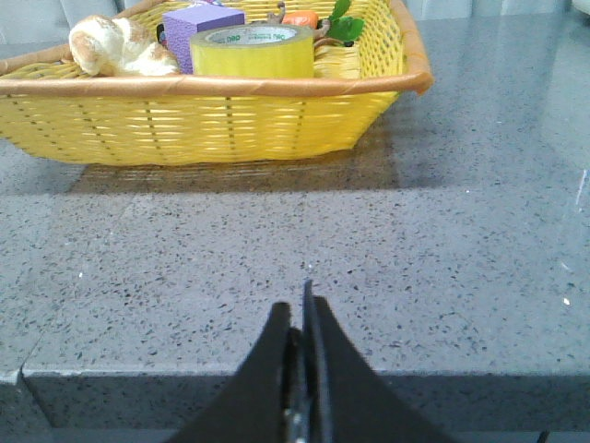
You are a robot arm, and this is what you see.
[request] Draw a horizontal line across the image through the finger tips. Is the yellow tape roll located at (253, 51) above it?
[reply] yep
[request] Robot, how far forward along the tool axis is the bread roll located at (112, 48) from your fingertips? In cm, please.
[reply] approximately 32 cm
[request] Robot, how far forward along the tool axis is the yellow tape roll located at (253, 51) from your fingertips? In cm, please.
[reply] approximately 28 cm
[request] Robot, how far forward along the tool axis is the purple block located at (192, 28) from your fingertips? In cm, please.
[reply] approximately 36 cm
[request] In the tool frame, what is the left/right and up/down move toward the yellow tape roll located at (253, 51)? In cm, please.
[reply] 4 cm to the left and 6 cm up
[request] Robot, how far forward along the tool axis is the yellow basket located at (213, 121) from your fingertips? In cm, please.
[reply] approximately 16 cm
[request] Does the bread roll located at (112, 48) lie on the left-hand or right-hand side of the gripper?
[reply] left
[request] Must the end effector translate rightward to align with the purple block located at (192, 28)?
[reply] nope
